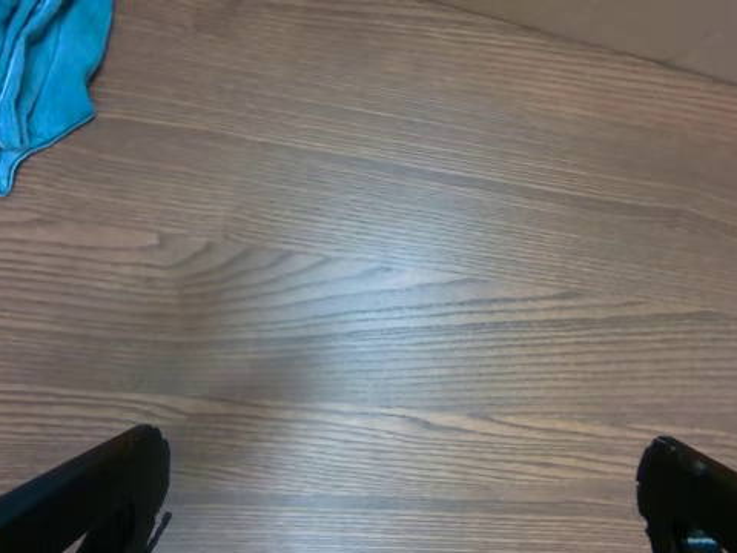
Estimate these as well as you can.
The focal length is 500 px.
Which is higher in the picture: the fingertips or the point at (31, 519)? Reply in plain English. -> The fingertips are higher in the picture.
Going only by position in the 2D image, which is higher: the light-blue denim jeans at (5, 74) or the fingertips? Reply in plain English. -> The light-blue denim jeans at (5, 74) is higher in the 2D image.
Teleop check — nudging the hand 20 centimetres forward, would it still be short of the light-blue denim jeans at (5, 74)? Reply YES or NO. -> YES
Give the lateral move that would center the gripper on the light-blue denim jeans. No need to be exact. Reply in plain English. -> The left/right displacement of the light-blue denim jeans relative to the tool tip is 28 centimetres left.
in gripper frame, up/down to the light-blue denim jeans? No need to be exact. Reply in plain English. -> The up/down move of the end effector in its own frame that lines it up with the light-blue denim jeans is 5 centimetres up.
